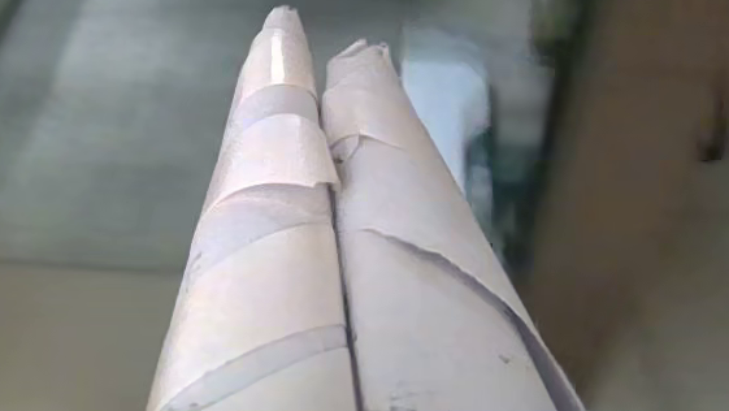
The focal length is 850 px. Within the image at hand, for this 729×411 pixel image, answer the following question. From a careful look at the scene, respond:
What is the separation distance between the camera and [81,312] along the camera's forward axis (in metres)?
1.231

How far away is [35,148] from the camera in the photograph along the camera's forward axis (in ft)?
4.054

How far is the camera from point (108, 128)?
1.183 meters

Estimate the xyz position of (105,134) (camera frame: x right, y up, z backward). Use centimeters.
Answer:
(-38.0, 10.2, -118.5)

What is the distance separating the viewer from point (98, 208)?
1247 millimetres

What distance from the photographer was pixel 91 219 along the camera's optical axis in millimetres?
1251

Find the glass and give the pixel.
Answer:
[61, 90]

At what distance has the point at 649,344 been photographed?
1396 millimetres

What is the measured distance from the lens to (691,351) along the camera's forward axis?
54.83 inches

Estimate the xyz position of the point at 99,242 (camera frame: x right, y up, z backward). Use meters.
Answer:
(-0.419, -0.060, -1.282)

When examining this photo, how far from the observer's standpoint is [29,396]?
1.143m
